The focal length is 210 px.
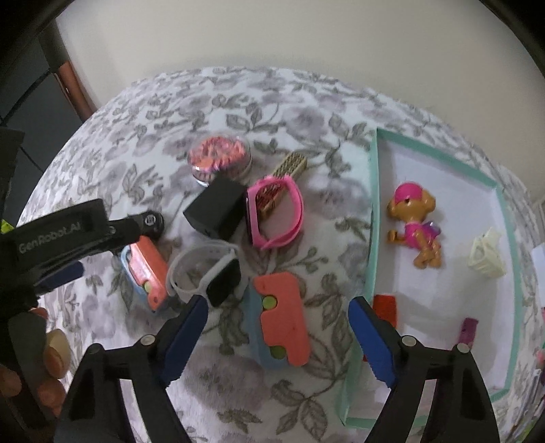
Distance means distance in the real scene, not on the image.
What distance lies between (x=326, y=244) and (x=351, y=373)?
110mm

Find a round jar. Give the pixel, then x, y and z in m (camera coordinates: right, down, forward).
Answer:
(219, 159), at (-0.056, -0.080, 0.192)

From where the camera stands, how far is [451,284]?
15.1 cm

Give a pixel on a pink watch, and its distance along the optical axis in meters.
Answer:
(275, 214), 0.193 meters

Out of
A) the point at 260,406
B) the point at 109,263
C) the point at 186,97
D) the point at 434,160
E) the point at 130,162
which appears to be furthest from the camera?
the point at 186,97

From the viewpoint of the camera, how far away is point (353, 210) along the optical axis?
0.628 ft

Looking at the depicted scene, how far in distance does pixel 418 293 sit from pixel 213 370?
18.6cm

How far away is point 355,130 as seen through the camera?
24.0 centimetres

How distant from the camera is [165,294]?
0.14 m

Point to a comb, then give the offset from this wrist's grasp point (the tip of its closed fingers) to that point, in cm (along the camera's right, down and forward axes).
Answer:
(292,165), offset (1.5, -11.0, 6.9)

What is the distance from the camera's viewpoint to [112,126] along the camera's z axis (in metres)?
0.32

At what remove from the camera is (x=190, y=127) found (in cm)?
26.3

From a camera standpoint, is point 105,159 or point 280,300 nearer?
point 280,300

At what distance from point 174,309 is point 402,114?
422mm

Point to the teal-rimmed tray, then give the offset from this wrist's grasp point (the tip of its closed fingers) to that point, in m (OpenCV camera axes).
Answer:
[454,207], offset (0.216, -0.076, 0.055)

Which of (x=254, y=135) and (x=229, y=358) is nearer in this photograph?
(x=229, y=358)

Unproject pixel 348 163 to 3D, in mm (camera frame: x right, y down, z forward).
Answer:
(82, -86, 216)

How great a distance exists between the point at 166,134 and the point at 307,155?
0.22 metres

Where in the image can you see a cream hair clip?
(486, 258)

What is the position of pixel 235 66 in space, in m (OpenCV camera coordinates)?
(-0.097, -0.412, 0.366)

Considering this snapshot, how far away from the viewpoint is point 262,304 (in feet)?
0.47

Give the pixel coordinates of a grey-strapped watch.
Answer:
[207, 273]

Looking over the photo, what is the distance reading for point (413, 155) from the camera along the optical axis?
21.0 cm
